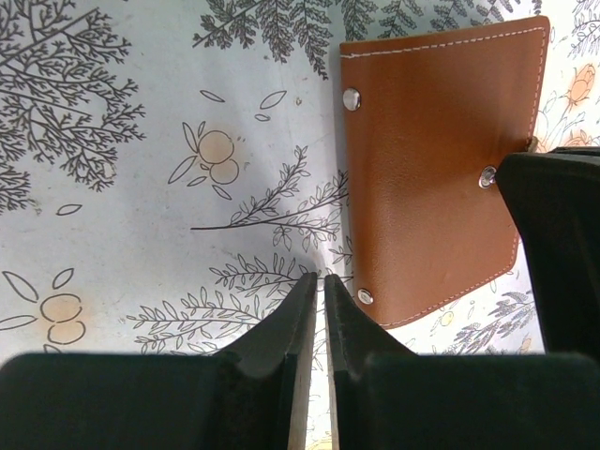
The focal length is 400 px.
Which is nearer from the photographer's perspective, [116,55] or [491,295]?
[116,55]

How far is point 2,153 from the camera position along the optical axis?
0.313 ft

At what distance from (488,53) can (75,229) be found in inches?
5.36

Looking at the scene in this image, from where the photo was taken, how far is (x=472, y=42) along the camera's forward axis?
0.413ft

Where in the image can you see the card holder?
(438, 159)

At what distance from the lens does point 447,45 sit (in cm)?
12.3

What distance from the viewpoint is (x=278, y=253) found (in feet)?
0.46

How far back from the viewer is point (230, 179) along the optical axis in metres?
0.12

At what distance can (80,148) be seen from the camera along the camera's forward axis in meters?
0.10

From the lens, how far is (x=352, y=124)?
12.5cm

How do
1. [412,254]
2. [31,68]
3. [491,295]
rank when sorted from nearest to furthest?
[31,68] → [412,254] → [491,295]

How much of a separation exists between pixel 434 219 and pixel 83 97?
116 mm

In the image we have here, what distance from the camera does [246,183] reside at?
0.12m

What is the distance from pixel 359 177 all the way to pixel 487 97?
0.05 meters

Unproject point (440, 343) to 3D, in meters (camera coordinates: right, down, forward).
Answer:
(0.075, 0.063, 0.209)

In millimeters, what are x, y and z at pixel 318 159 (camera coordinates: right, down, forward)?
(6, -22, 134)

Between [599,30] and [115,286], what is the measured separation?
23.0 cm

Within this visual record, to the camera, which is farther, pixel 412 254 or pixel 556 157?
pixel 412 254
